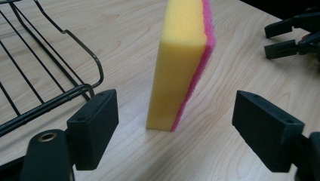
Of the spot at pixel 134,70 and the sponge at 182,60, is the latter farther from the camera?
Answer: nope
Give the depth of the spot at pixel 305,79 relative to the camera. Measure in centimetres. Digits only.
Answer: 25.2
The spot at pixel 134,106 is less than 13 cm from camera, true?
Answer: nope
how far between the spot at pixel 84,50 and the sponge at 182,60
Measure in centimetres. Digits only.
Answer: 18.0
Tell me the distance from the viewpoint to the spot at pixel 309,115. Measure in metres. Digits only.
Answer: 0.209
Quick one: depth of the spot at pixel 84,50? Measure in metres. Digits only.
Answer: 0.224
